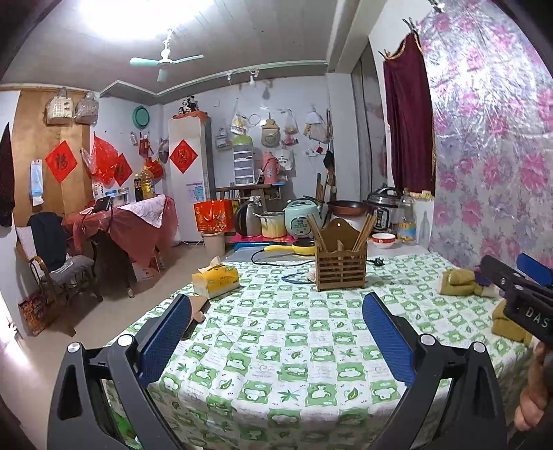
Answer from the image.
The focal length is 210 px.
The yellow tissue box width? Round it. Something like 0.09 m.
What's the range from the camera to the yellow tissue box? Round it. It's 0.58 m away.
